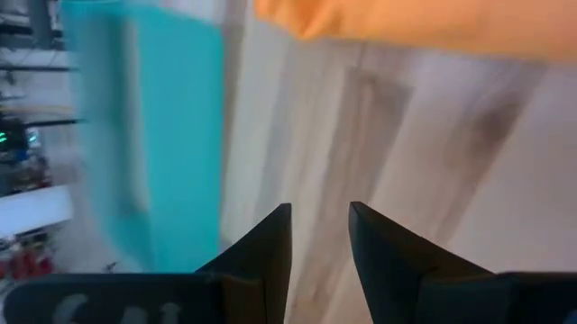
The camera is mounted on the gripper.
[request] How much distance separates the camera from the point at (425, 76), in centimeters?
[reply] It's 13.5 cm away.
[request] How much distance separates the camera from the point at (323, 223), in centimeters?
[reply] It's 19.9 cm away.
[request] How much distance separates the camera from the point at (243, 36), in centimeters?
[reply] It's 21.6 cm away.
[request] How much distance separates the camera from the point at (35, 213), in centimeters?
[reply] It's 226.6 cm away.
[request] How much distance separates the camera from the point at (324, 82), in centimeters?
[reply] It's 17.6 cm away.
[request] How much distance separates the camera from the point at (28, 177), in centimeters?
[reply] It's 250.4 cm away.
